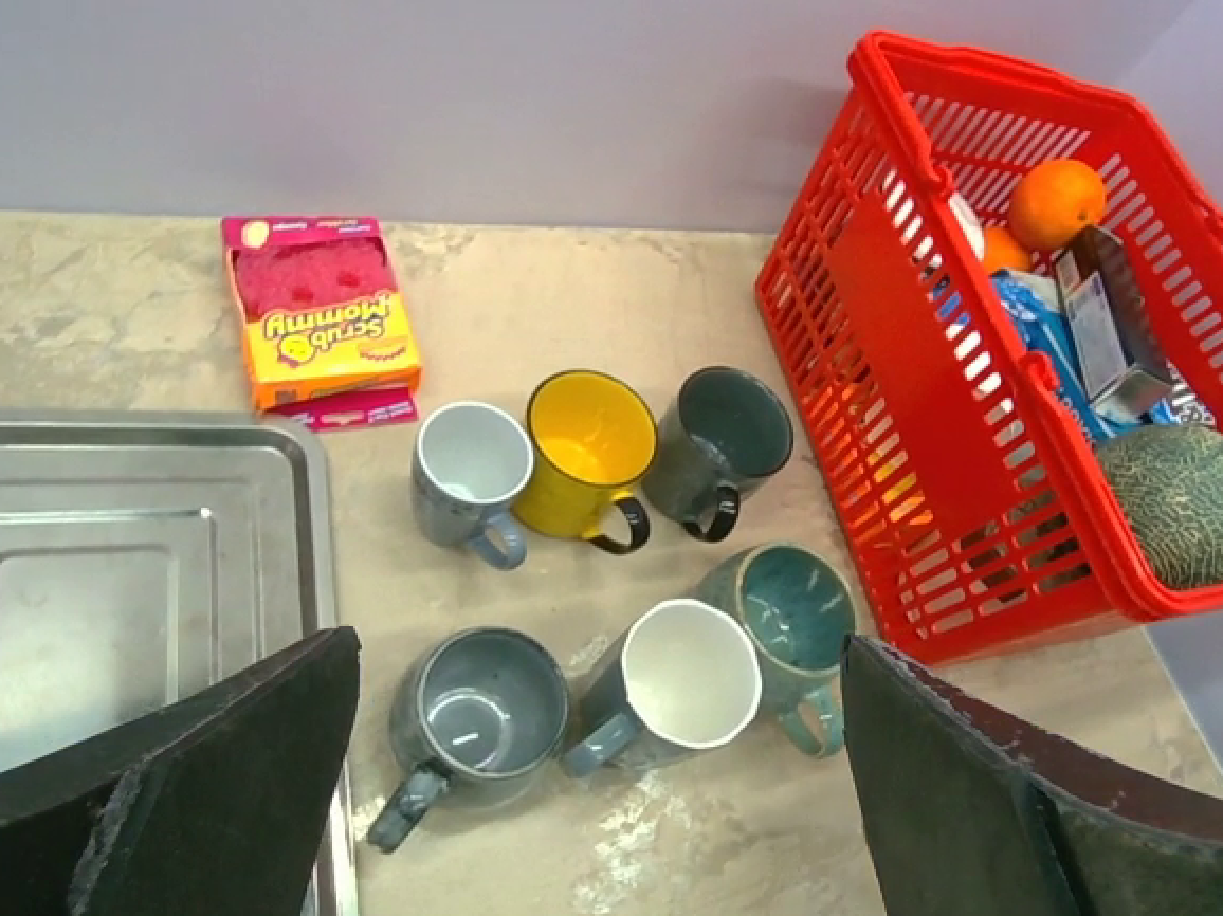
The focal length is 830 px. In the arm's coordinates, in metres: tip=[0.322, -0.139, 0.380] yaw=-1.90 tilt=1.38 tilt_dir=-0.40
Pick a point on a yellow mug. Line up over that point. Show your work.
Yellow mug: at (593, 428)
Where the gripper would land: (388, 881)
Error right in the picture: about 0.092 m
Error up in the picture: about 0.290 m
Picture right, in the arm's axes = (cos(yaw), sin(yaw)) = (cos(-1.90), sin(-1.90)) = (-0.323, -0.946)
Picture up, in the arm's axes = (-sin(yaw), cos(yaw)) = (0.946, -0.323)
Move = error right * picture right + error up * picture up = 0.092 * (-0.323, -0.946) + 0.290 * (0.946, -0.323) = (0.245, -0.181) m
Goal = tip + move = (0.322, -0.139) + (0.245, -0.181) = (0.567, -0.320) m
Distance to move = sqrt(0.245^2 + (-0.181)^2) = 0.305 m
Lined up already (within 0.02 m)? 0.305 >= 0.02, so no
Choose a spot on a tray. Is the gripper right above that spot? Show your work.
Tray: at (142, 551)
Where the gripper would land: (388, 881)
Error right in the picture: about -0.164 m
Error up in the picture: about 0.169 m
Picture right, in the arm's axes = (cos(yaw), sin(yaw)) = (cos(-1.90), sin(-1.90)) = (-0.323, -0.946)
Picture up, in the arm's axes = (-sin(yaw), cos(yaw)) = (0.946, -0.323)
Move = error right * picture right + error up * picture up = -0.164 * (-0.323, -0.946) + 0.169 * (0.946, -0.323) = (0.213, 0.101) m
Goal = tip + move = (0.322, -0.139) + (0.213, 0.101) = (0.535, -0.038) m
Distance to move = sqrt(0.213^2 + 0.101^2) = 0.236 m
Lined up (within 0.02 m)? 0.236 >= 0.02, so no
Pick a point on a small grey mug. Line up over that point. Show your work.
Small grey mug: at (470, 453)
Where the gripper would land: (388, 881)
Error right in the picture: about 0.008 m
Error up in the picture: about 0.234 m
Picture right, in the arm's axes = (cos(yaw), sin(yaw)) = (cos(-1.90), sin(-1.90)) = (-0.323, -0.946)
Picture up, in the arm's axes = (-sin(yaw), cos(yaw)) = (0.946, -0.323)
Move = error right * picture right + error up * picture up = 0.008 * (-0.323, -0.946) + 0.234 * (0.946, -0.323) = (0.219, -0.083) m
Goal = tip + move = (0.322, -0.139) + (0.219, -0.083) = (0.541, -0.222) m
Distance to move = sqrt(0.219^2 + (-0.083)^2) = 0.234 m
Lined up already (within 0.02 m)? 0.234 >= 0.02, so no
